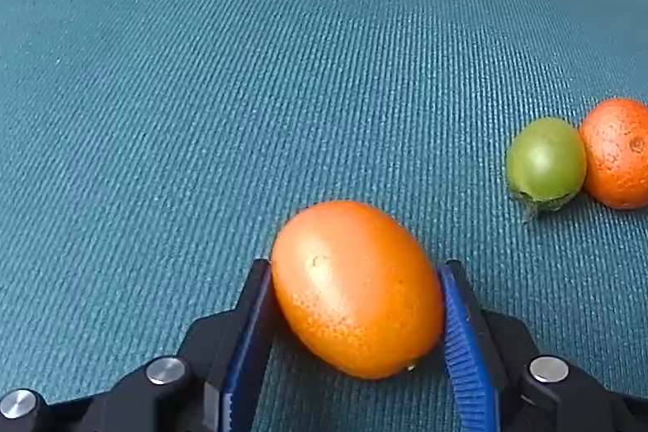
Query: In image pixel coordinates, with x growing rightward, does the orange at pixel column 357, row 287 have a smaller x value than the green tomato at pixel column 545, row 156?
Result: Yes
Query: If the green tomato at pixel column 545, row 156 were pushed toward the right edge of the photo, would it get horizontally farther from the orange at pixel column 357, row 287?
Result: Yes
